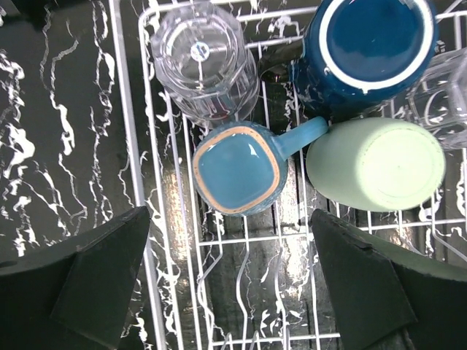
Counting objects from the left edge of the photo, would the green tumbler be counted before the light blue mug at pixel (238, 164)?
Answer: no
If the image's left-right axis were reversed, which side of the dark navy mug at pixel (363, 50) would the light blue mug at pixel (238, 164) be on: right or left?
Answer: right
From the camera's point of view, which way should the gripper move to reach the green tumbler, right or left?
Answer: right
